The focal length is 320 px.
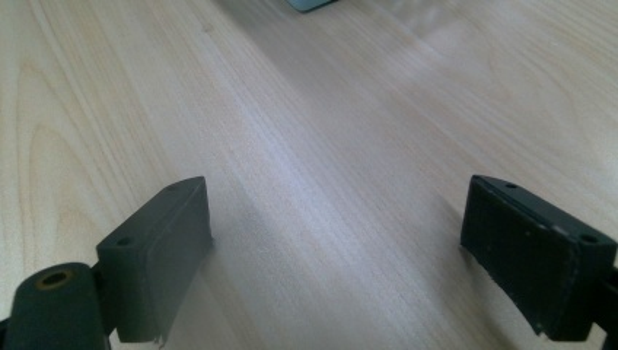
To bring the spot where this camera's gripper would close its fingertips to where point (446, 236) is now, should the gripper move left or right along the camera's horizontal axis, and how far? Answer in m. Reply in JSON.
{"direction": "right", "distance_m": 0.035}

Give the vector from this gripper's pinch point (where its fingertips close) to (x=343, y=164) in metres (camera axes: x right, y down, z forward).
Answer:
(0.004, -0.010, 0.002)

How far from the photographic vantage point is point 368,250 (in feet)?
0.326

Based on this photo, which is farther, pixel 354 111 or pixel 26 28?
pixel 26 28

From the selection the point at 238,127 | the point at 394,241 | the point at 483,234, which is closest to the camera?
the point at 483,234

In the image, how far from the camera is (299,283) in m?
0.095

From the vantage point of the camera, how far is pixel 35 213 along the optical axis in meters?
0.107

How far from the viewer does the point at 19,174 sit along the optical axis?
4.50 inches

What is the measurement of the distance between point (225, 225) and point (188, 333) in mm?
33

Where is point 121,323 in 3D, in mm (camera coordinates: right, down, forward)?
(-35, 28, 58)

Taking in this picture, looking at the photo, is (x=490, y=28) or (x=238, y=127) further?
(x=490, y=28)

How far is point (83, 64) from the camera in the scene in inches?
5.56

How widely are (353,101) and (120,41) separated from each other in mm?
114

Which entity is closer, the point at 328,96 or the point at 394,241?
the point at 394,241

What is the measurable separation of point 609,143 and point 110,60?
0.677 ft

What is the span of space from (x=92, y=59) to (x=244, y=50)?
69mm

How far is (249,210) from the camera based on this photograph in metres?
0.106

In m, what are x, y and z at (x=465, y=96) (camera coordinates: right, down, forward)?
(0.064, -0.031, 0.128)

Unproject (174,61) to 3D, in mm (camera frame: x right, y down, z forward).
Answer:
(-60, -50, 141)

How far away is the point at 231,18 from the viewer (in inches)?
6.08

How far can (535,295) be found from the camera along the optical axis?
66mm

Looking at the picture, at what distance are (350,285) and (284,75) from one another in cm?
8.9

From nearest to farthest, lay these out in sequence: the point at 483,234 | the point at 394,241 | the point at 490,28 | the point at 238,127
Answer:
the point at 483,234 → the point at 394,241 → the point at 238,127 → the point at 490,28

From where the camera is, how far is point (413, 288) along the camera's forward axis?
0.094 m

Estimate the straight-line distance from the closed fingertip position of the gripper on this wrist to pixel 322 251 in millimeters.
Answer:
22

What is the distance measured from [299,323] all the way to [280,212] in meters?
0.034

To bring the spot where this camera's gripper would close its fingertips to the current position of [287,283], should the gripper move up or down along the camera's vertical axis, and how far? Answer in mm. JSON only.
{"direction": "down", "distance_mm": 26}
